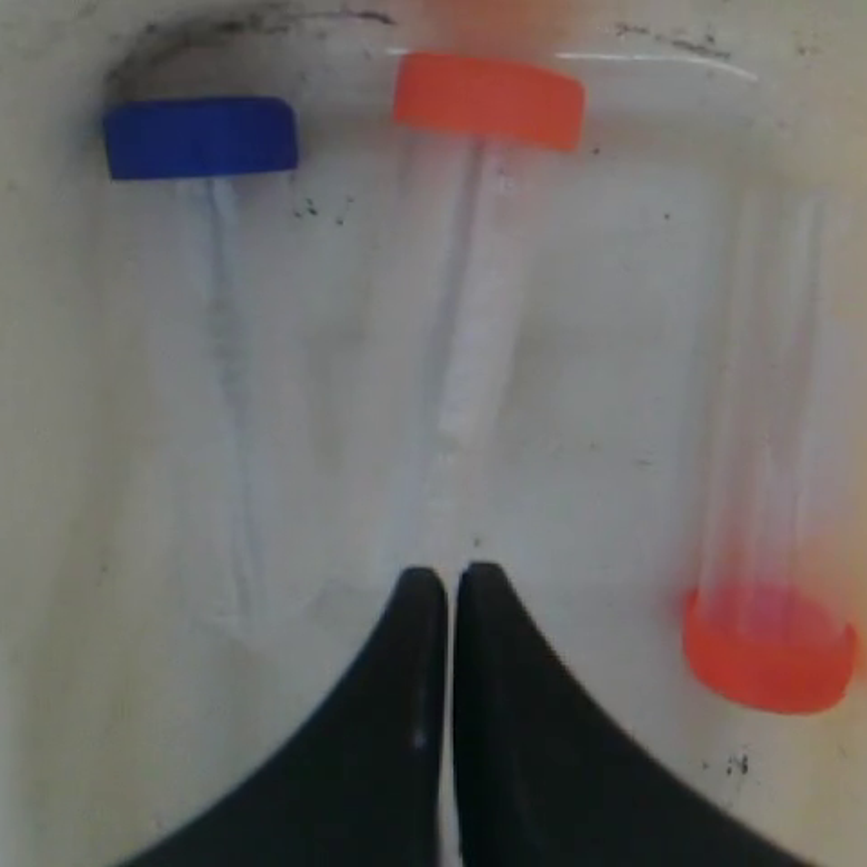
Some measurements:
To reach the blue cap located at column 215, row 136, does the orange-capped tube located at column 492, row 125 need to go left or right, judging by the image? Return JSON.
=> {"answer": "left"}
Vertically in the image, from the orange-capped tube to the red-orange cap located at column 790, row 672: up or down? Return JSON.
=> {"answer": "down"}
What horizontal direction, left or right, takes the red-orange cap located at column 790, row 672 to the orange cap located at column 524, row 103 in this picture? Return JSON.
=> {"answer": "left"}
For moving the red-orange cap located at column 790, row 672 to the blue cap located at column 215, row 136, state the direction in the image: up or down. Return JSON.
=> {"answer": "up"}
Does the width of the blue cap located at column 215, row 136 fall short of 3cm? Return JSON.
=> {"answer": true}
